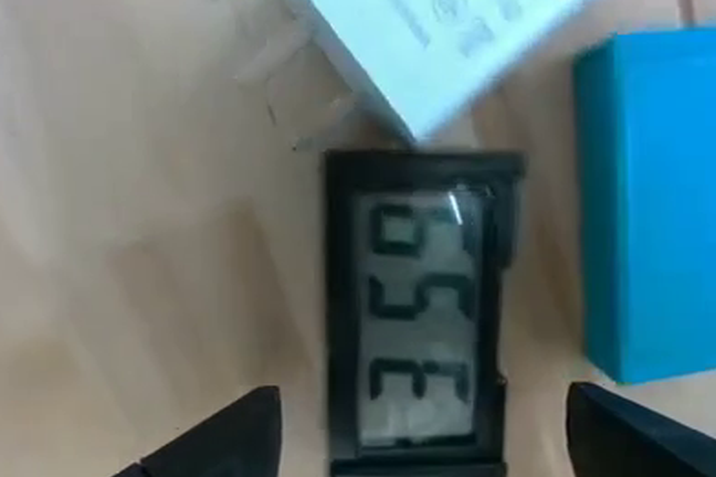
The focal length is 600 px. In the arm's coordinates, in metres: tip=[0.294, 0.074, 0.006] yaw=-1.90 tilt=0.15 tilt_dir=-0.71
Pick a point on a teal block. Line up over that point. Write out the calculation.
Teal block: at (685, 198)
Going straight down, the gripper lands at: (433, 403)
Error right in the image ≈ 0.045 m
Error up in the image ≈ 0.039 m
Image right, in the arm's axes = (cos(yaw), sin(yaw)) = (cos(-1.90), sin(-1.90)) = (-0.323, -0.946)
Image up, in the arm's axes = (-sin(yaw), cos(yaw)) = (0.946, -0.323)
Move = error right · image right + error up · image up = 0.045 · (-0.323, -0.946) + 0.039 · (0.946, -0.323) = (0.022, -0.055) m
New position = tip + move = (0.294, 0.074) + (0.022, -0.055) = (0.316, 0.019) m
Distance to move = √(0.022² + (-0.055)²) = 0.059 m
Lined up already (within 0.02 m)? 0.059 ≥ 0.02, so no
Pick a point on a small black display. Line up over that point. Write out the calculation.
Small black display: at (417, 320)
Going straight down, the gripper lands at: (433, 403)
Error right in the image ≈ -0.004 m
Error up in the image ≈ 0.017 m
Image right, in the arm's axes = (cos(yaw), sin(yaw)) = (cos(-1.90), sin(-1.90)) = (-0.323, -0.946)
Image up, in the arm's axes = (-sin(yaw), cos(yaw)) = (0.946, -0.323)
Move = error right · image right + error up · image up = -0.004 · (-0.323, -0.946) + 0.017 · (0.946, -0.323) = (0.017, -0.002) m
New position = tip + move = (0.294, 0.074) + (0.017, -0.002) = (0.311, 0.072) m
Distance to move = √(0.017² + (-0.002)²) = 0.017 m
Lined up already (within 0.02 m)? 0.017 < 0.02, so yes
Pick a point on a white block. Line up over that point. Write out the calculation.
White block: at (431, 44)
Going straight down, the gripper lands at: (433, 403)
Error right in the image ≈ -0.003 m
Error up in the image ≈ 0.061 m
Image right, in the arm's axes = (cos(yaw), sin(yaw)) = (cos(-1.90), sin(-1.90)) = (-0.323, -0.946)
Image up, in the arm's axes = (-sin(yaw), cos(yaw)) = (0.946, -0.323)
Move = error right · image right + error up · image up = -0.003 · (-0.323, -0.946) + 0.061 · (0.946, -0.323) = (0.059, -0.017) m
New position = tip + move = (0.294, 0.074) + (0.059, -0.017) = (0.353, 0.057) m
Distance to move = √(0.059² + (-0.017)²) = 0.061 m
Lined up already (within 0.02 m)? 0.061 ≥ 0.02, so no
